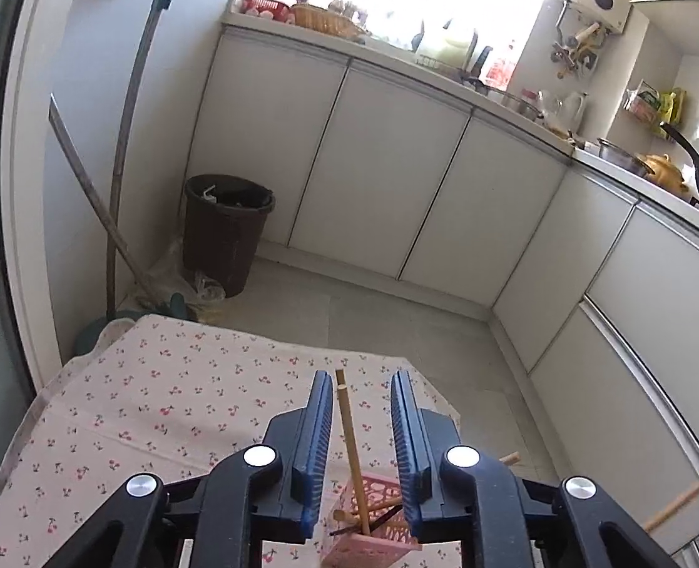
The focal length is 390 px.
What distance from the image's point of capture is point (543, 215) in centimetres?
123.2

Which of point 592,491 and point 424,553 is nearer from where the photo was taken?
point 592,491

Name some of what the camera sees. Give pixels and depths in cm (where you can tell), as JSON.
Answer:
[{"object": "pink basket", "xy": [371, 532]}, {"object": "tabletop", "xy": [164, 413], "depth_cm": 42.5}, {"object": "dark bin", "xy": [227, 231], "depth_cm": 94.9}, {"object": "chopstick", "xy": [349, 444]}]

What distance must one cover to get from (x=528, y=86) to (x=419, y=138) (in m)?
0.839

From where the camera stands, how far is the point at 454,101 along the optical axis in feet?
3.437

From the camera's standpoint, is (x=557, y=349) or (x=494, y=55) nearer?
(x=557, y=349)

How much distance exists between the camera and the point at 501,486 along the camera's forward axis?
6.6 cm

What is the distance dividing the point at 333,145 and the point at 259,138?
0.228 meters

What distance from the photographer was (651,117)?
44.71 inches

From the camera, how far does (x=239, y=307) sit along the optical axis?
108.5cm

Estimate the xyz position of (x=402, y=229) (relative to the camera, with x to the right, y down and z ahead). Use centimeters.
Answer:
(17.3, -18.2, 126.5)

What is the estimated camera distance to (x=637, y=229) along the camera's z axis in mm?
790

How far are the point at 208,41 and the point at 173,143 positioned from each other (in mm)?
309

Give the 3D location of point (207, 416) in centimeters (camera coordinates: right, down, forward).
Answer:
(-18.0, 16.6, 44.3)

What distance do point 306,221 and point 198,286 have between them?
435mm

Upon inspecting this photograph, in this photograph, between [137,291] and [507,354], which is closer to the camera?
[137,291]

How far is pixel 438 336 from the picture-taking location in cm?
131.7

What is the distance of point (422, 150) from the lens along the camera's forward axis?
112.7 cm
